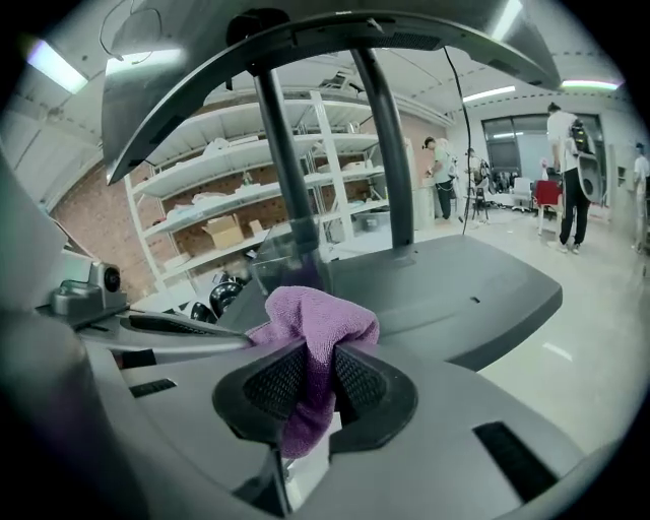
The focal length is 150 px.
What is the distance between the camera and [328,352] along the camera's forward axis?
0.092m

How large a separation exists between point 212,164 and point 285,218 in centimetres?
112.0

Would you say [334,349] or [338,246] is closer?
[334,349]

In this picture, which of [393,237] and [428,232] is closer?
[393,237]

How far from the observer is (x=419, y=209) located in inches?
91.95

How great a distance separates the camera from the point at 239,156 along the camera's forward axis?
124.3 centimetres

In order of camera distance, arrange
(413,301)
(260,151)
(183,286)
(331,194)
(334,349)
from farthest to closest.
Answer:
(331,194) > (183,286) > (260,151) > (413,301) > (334,349)

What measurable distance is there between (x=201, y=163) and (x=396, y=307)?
5.588 feet

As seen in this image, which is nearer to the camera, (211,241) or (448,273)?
(448,273)

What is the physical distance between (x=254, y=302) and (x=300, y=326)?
16.0 cm

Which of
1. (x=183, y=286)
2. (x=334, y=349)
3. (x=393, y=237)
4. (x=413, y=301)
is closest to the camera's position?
(x=334, y=349)

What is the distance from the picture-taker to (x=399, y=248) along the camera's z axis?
29.1cm

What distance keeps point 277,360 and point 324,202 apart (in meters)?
2.336

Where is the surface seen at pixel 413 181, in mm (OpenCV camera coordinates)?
(1480, -1306, 2106)

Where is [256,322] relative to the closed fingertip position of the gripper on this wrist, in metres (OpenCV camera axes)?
(-0.081, 0.028, 0.084)

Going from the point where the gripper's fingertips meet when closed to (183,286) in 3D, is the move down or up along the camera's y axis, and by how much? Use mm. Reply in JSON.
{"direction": "down", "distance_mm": 278}

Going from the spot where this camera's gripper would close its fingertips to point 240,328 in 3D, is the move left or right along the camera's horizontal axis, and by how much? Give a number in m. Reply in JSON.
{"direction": "left", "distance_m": 0.104}

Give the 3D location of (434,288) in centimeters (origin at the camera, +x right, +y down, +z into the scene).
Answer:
(13.6, 3.3, 16.1)

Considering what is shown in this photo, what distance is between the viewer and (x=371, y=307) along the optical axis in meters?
0.168

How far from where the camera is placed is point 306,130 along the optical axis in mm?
1765

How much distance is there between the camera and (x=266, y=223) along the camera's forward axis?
1.968 m

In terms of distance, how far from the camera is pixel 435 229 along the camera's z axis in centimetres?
233.5

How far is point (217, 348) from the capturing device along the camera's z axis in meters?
0.079

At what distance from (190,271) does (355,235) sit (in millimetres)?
2366

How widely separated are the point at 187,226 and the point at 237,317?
210.5cm

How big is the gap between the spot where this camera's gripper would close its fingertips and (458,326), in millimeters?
132

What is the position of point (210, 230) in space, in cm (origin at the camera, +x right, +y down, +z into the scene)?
(-94.4, -27.2, 112.5)
